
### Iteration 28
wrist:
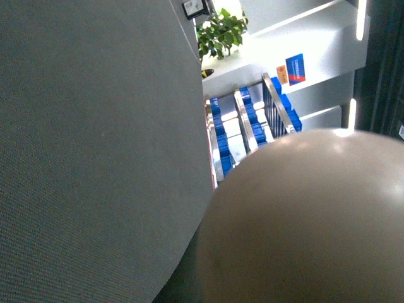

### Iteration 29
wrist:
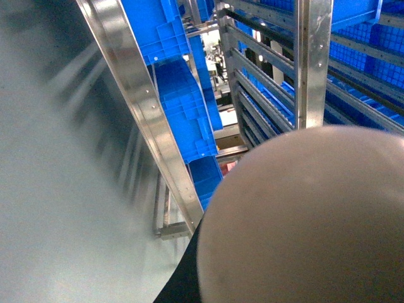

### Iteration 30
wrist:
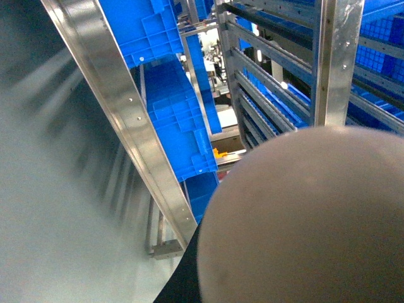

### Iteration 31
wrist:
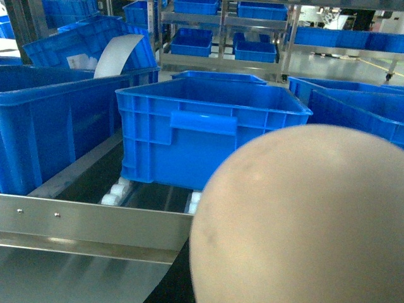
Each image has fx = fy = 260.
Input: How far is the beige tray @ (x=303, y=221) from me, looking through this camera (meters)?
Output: 0.064
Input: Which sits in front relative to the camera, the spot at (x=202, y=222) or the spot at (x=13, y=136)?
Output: spot at (x=202, y=222)
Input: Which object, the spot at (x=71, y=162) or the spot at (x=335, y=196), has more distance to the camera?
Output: spot at (x=71, y=162)
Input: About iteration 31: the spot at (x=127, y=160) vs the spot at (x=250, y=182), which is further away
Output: spot at (x=127, y=160)
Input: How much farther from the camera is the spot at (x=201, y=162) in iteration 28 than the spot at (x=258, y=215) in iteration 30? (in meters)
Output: 0.689
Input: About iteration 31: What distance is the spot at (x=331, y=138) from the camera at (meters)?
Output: 0.080
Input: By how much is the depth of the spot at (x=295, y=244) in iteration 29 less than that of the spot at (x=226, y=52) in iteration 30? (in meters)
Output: 1.217
